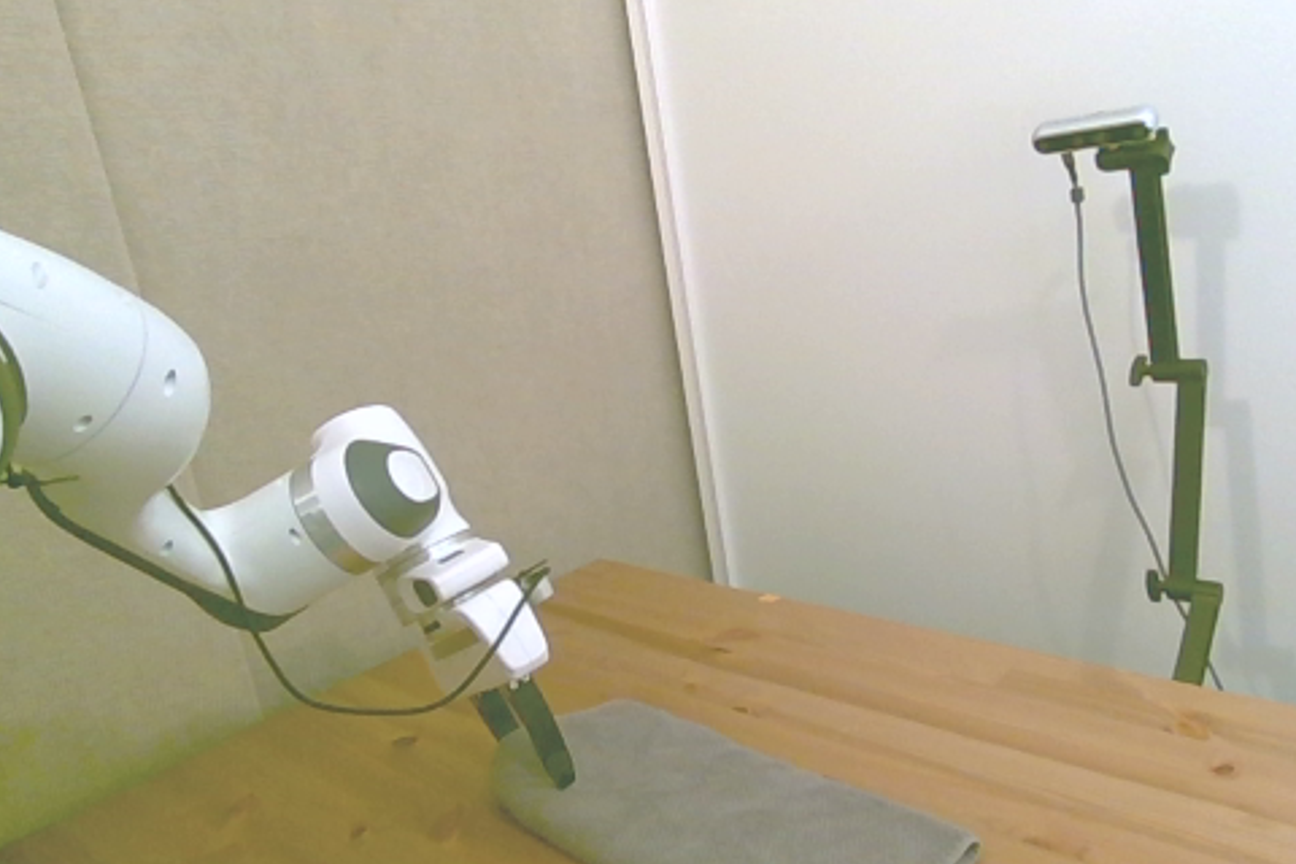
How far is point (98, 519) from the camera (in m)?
0.637
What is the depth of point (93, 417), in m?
0.551
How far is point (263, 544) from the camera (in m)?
0.769
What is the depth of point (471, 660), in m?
0.869
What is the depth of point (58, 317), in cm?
52.5
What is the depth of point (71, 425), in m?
0.546
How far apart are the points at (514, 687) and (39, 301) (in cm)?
44.7
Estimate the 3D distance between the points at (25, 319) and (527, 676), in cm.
45.2
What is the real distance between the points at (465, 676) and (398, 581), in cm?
10.3
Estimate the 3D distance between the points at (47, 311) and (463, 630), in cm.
41.8
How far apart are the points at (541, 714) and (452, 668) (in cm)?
11.0
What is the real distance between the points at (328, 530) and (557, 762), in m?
0.261
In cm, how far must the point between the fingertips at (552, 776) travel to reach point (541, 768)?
3.7
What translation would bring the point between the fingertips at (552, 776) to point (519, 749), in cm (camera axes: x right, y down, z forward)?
-3.4, -1.5, 2.9
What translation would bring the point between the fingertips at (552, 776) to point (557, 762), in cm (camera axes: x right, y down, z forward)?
1.2, -2.3, -3.9
